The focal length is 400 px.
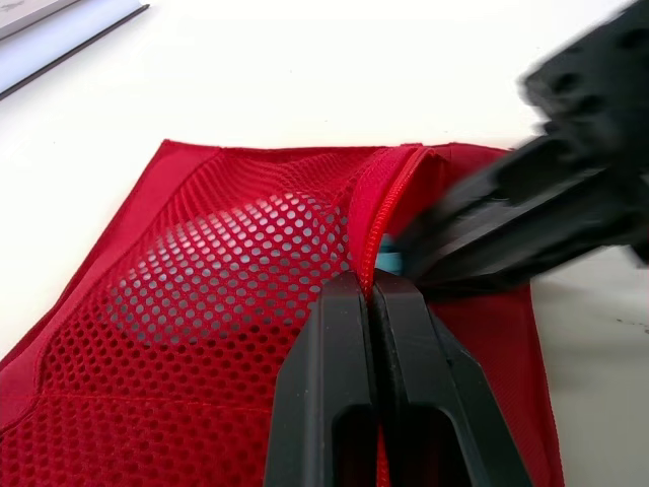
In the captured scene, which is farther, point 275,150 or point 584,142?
point 275,150

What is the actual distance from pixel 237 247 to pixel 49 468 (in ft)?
0.269

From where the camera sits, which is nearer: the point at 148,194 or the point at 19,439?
the point at 19,439

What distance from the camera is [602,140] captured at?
87 mm

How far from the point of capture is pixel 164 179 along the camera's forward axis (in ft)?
0.674

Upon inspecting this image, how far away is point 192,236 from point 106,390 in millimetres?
59

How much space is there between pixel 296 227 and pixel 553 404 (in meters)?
0.093

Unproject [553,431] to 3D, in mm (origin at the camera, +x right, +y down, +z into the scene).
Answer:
(61, 50, 106)

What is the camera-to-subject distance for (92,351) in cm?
13.0

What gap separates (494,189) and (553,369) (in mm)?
57

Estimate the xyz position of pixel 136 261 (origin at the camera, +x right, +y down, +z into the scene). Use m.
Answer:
(-0.074, 0.006, 0.152)

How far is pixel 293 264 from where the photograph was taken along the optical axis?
128 mm

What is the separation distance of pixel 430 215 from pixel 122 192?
0.170 m

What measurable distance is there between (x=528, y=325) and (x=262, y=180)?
4.82 inches

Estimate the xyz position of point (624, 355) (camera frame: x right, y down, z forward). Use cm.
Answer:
(8.6, 3.2, 11.5)

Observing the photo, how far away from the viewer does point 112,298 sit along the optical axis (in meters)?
0.140

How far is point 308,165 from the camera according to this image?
181mm

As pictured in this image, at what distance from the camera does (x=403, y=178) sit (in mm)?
105

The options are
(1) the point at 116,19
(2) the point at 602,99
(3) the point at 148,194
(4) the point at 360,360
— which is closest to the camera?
(4) the point at 360,360

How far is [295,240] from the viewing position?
0.434ft

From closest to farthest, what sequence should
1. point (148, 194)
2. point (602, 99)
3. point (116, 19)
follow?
1. point (602, 99)
2. point (148, 194)
3. point (116, 19)

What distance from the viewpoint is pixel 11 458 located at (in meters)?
0.112

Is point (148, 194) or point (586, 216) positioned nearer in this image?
point (586, 216)
